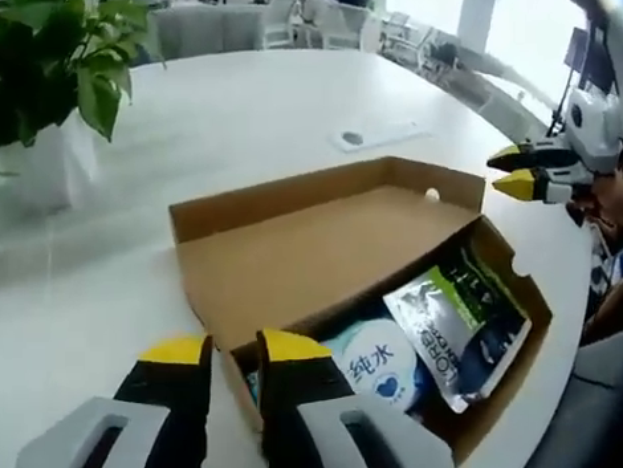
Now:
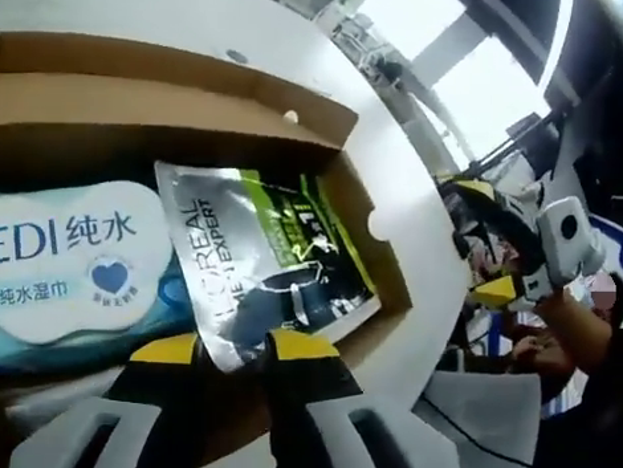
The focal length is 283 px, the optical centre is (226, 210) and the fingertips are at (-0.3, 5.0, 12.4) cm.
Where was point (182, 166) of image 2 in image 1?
[397, 290]
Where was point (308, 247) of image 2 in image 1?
[480, 307]
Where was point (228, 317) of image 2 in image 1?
[454, 379]
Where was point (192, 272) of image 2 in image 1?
[430, 362]
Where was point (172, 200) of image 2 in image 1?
[405, 321]
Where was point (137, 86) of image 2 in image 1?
[312, 219]
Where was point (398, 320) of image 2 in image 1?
[546, 330]
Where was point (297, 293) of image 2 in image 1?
[484, 345]
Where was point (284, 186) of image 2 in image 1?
[456, 268]
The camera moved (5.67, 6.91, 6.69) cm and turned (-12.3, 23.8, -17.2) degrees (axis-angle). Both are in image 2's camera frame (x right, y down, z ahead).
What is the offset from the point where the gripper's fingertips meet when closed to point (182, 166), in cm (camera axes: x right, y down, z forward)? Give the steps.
In image 1: (397, 290)
Lens distortion: too large to triangulate
Estimated depth: about 16.8 cm
Right of the camera = (x - centre x) * depth / focal length = (182 - 226) * 16.8 / 283 = -2.6 cm
Down from the camera = (y - centre y) * depth / focal length = (166 - 210) * 16.8 / 283 = -2.6 cm
From the fingertips = (right, down, depth) - fingertips = (-2.6, -2.6, 16.8) - (-0.3, 5.0, 12.4) = (-2.3, -7.6, 4.4) cm
Would the fingertips close on that exact spot? no
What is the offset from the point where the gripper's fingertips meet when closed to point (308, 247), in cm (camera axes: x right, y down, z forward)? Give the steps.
In image 1: (480, 307)
Lens distortion: too large to triangulate
Estimated depth: about 18.8 cm
Right of the camera: about 5.6 cm
Down from the camera: about 2.5 cm
From the fingertips = (right, down, depth) - fingertips = (5.6, 2.5, 18.8) - (-0.3, 5.0, 12.4) = (5.9, -2.5, 6.4) cm
Would the fingertips close on that exact spot? no
